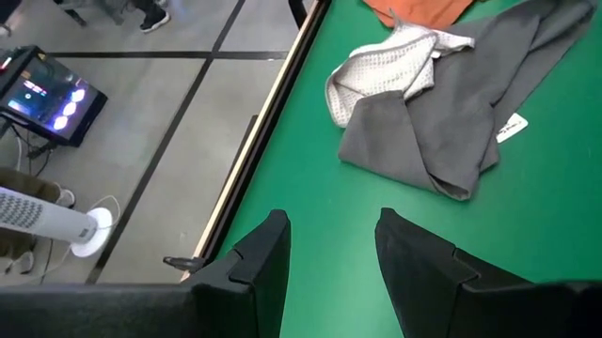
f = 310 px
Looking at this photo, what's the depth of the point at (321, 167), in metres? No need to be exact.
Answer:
~0.49 metres.
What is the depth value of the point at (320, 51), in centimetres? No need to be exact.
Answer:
~60 centimetres.
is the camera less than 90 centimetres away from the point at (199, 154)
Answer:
No.
